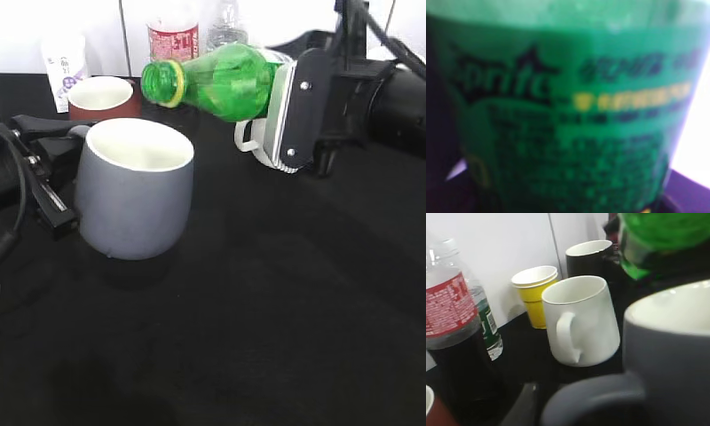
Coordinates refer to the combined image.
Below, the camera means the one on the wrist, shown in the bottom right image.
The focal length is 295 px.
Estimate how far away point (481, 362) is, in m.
0.30
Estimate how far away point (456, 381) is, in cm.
29.2
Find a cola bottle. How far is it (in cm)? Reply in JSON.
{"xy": [447, 313], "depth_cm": 26.1}
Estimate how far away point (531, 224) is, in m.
0.54
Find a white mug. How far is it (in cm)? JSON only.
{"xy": [580, 321], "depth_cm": 33.5}
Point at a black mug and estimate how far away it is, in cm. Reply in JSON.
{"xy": [589, 255], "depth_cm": 50.2}
